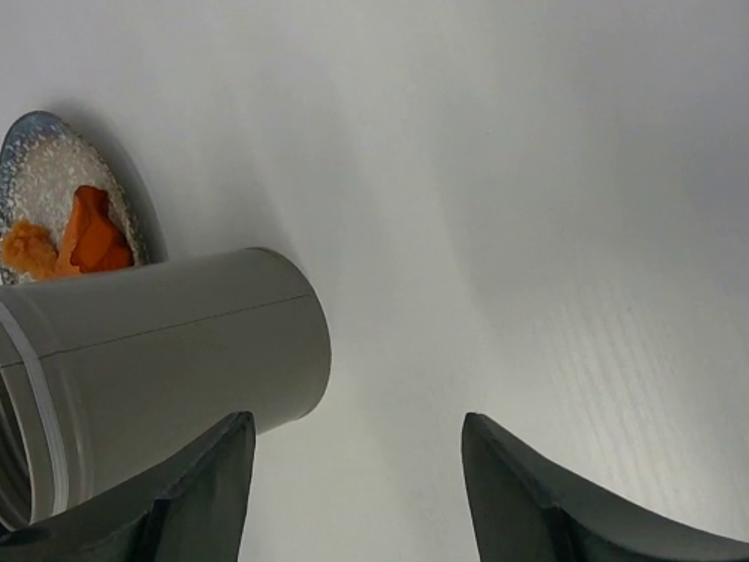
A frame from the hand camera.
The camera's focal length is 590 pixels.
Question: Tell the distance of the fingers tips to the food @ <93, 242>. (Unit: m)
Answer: 0.327 m

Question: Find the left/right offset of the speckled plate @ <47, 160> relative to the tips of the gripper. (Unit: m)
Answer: left: 0.253 m

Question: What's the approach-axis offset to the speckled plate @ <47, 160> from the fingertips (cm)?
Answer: 33.9 cm

